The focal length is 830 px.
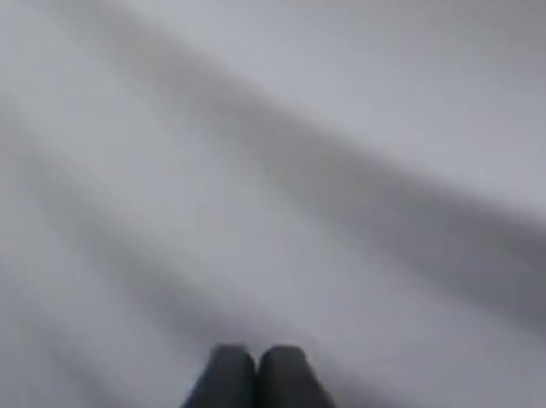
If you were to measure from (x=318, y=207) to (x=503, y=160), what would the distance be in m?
0.220

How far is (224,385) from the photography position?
10.2 centimetres

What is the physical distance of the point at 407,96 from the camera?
94.2cm

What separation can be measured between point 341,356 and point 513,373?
0.207m

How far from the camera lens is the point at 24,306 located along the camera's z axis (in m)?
1.158

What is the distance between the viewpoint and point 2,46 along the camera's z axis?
1.033 meters

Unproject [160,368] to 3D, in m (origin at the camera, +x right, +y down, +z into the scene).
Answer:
(-0.155, 0.226, 1.132)

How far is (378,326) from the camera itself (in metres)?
1.041

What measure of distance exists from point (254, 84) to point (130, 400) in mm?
488

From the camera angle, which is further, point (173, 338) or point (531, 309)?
point (173, 338)

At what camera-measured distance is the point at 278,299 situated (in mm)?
1061

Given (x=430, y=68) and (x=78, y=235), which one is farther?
(x=78, y=235)

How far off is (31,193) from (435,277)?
21.16 inches

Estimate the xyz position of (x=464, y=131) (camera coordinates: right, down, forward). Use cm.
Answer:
(21.4, -8.1, 93.8)

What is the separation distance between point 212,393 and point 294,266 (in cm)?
94.5

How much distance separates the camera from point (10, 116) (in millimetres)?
1066

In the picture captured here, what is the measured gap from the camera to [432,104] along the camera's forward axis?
93.8cm

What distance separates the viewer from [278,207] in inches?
40.31

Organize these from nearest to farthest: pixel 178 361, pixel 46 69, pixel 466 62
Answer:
pixel 466 62 < pixel 46 69 < pixel 178 361

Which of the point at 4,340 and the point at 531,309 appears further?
the point at 4,340

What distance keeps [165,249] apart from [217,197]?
0.106 metres

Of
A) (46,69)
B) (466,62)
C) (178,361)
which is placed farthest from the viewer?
(178,361)

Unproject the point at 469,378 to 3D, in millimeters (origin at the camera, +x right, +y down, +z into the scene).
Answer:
(241, 215, 1034)
